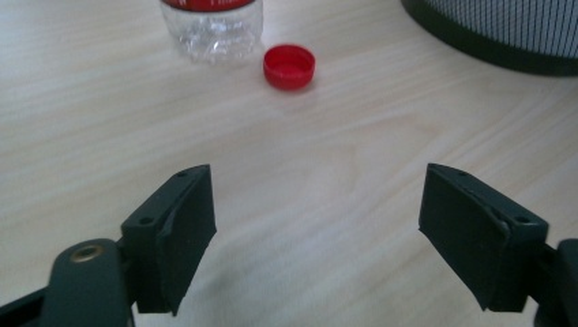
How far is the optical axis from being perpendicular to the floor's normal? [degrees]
56
